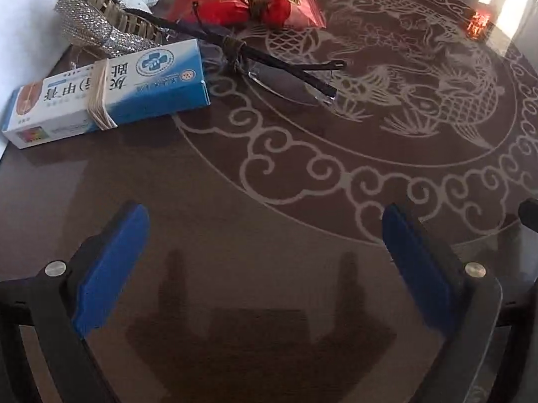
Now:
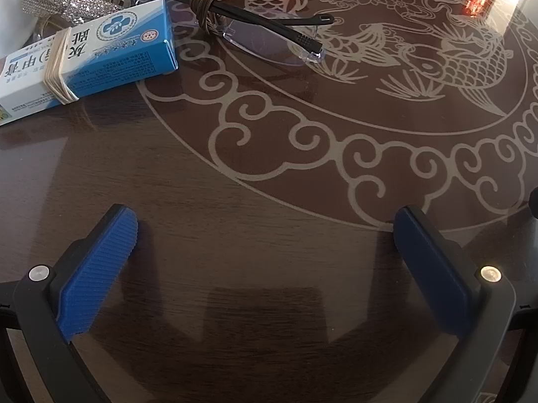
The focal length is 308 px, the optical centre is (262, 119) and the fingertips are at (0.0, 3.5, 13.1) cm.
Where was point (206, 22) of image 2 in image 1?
[235, 62]
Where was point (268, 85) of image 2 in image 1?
[289, 121]
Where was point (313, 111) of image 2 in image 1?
[327, 146]
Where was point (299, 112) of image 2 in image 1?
[315, 146]
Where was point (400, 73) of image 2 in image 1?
[400, 112]
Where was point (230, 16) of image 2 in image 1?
[256, 59]
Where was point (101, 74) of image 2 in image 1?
[141, 106]
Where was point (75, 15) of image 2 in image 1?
[113, 48]
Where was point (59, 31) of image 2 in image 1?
[97, 61]
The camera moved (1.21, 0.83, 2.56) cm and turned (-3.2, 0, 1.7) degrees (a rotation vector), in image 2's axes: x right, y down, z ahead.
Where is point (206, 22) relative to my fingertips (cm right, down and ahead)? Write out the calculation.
Match in image 1: (235, 62)
Lens distortion: small
With the camera's turn undone = (235, 62) rotated by (3.2, 0, -1.7) degrees = (233, 45)
Parallax in x = 233 - 206 = 27 px
Pixels from centre = 233 - 262 = -29 px
Depth = (focal length * move right - pixels from centre * move ahead) / parallax = (308 * 1.21 - (-29) * 2.56) / 27 = (372.68 - (-74.24)) / 27 = 446.92 / 27 = 16.6 cm
Right of the camera ≈ -3.1 cm
Down from the camera ≈ -5.5 cm
From the fingertips = (right, down, depth) - fingertips = (-3.1, -5.5, 16.6) - (0.0, 3.5, 13.1) = (-3.1, -9.0, 3.5) cm
Between the fingers? no
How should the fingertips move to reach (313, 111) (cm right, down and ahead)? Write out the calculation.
Match in image 1: (327, 146)
Lens distortion: small
With the camera's turn undone = (327, 146) rotated by (3.2, 0, -1.7) degrees = (327, 127)
Parallax in y = 127 - 111 = 16 px
Pixels from centre = 127 - 119 = 8 px
Depth = (focal length * move down - pixels from centre * move ahead) / parallax = (308 * 0.83 - 8 * 2.56) / 16 = (255.64 - 20.48) / 16 = 235.16 / 16 = 14.7 cm
Right of the camera = (x - centre x) * depth / focal length = (313 - 262) * 14.7 / 308 = 2.4 cm
Down from the camera = (y - centre y) * depth / focal length = (111 - 119) * 14.7 / 308 = -0.4 cm
From the fingertips = (right, down, depth) - fingertips = (2.4, -0.4, 14.7) - (0.0, 3.5, 13.1) = (2.4, -3.9, 1.6) cm
Between the fingers? no
